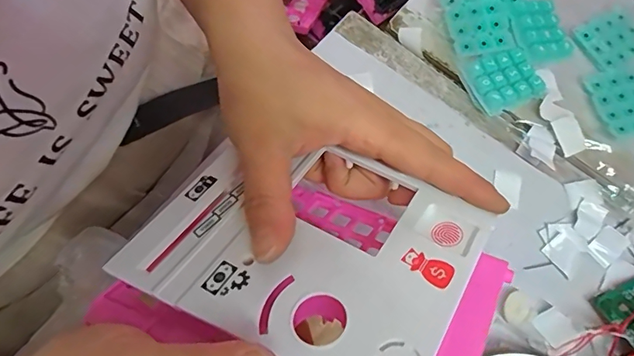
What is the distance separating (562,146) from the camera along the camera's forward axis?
33.4 centimetres

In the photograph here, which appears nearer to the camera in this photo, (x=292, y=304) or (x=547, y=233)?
(x=292, y=304)

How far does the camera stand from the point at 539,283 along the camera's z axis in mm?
319

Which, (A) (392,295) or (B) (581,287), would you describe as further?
(B) (581,287)

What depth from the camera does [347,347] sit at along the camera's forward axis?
17.9 centimetres

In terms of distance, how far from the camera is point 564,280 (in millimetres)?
317

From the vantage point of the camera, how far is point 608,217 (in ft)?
1.083

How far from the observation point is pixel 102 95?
0.262m

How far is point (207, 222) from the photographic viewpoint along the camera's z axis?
22.6cm

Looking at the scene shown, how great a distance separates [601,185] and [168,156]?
0.348m

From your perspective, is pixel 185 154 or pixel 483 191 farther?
pixel 185 154

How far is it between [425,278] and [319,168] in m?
0.098

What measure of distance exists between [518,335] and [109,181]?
32.1 cm

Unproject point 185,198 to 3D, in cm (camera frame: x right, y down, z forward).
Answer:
(-6.4, 0.9, 23.5)

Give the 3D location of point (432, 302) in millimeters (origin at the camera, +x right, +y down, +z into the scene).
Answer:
(48, 51, 189)

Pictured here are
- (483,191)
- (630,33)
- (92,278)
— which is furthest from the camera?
(630,33)

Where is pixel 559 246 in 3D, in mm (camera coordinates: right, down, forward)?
(177, 50, 322)

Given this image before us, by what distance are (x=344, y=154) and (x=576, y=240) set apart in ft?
0.656

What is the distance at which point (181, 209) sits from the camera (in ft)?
0.758

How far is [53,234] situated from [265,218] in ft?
0.756

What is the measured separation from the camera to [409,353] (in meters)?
0.176

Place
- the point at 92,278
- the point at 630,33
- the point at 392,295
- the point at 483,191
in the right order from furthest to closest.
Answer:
the point at 630,33 → the point at 92,278 → the point at 483,191 → the point at 392,295

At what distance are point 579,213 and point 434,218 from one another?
175mm
